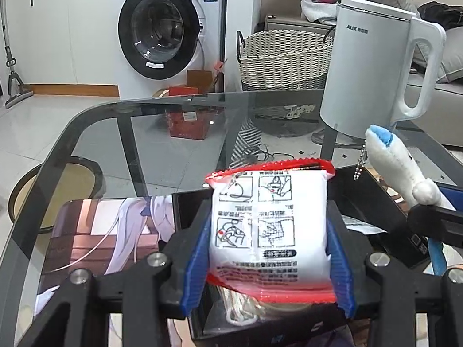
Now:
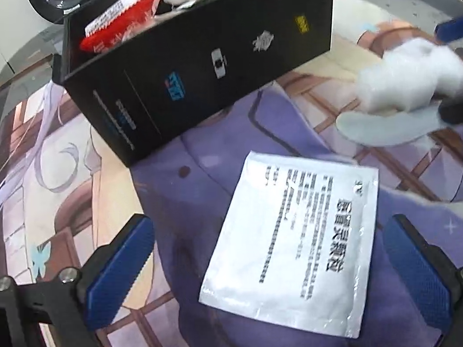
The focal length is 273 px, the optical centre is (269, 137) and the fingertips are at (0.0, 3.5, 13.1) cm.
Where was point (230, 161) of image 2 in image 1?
out of view
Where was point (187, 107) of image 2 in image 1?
[277, 344]
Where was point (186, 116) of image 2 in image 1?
out of view
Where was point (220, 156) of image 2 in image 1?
out of view
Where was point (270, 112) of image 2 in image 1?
out of view
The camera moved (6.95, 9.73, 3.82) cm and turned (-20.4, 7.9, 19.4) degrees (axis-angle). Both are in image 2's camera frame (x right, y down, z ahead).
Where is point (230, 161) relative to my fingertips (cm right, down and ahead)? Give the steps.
In image 1: out of view, so can't triangulate
Depth ≈ 15.3 cm
Right of the camera = (x - centre x) × depth / focal length = (230 - 269) × 15.3 / 273 = -2.2 cm
Down from the camera = (y - centre y) × depth / focal length = (161 - 137) × 15.3 / 273 = 1.3 cm
Offset = (right, down, depth) - fingertips = (-2.2, 1.3, 15.3) - (0.0, 3.5, 13.1) = (-2.2, -2.2, 2.2) cm
Between the fingers? no
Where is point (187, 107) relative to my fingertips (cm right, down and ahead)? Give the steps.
In image 1: (277, 344)
Lens distortion: too large to triangulate
Depth ≈ 15.8 cm
Right of the camera ≈ -5.0 cm
Down from the camera ≈ -1.8 cm
Offset = (right, down, depth) - fingertips = (-5.0, -1.8, 15.8) - (0.0, 3.5, 13.1) = (-5.0, -5.3, 2.7) cm
Between the fingers? no
